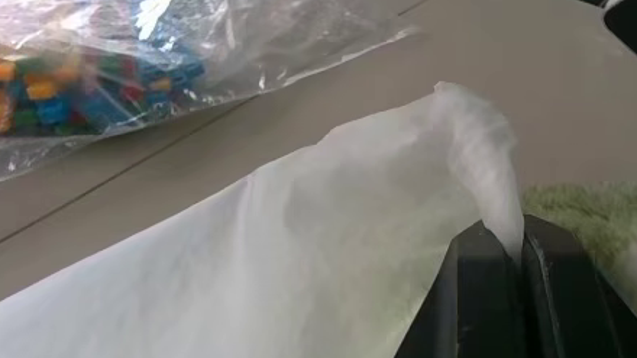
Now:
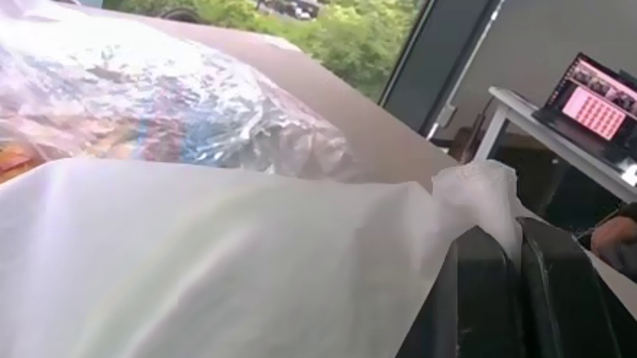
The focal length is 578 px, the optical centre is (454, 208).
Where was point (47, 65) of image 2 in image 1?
out of view
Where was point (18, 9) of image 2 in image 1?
out of view
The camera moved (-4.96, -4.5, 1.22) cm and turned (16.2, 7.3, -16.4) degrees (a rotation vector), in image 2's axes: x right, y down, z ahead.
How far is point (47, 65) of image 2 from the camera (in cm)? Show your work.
Match in image 1: out of view, so can't triangulate
Estimated depth ≈ 29.3 cm
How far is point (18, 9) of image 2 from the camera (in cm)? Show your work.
Match in image 1: out of view, so can't triangulate
Estimated depth ≈ 31.2 cm
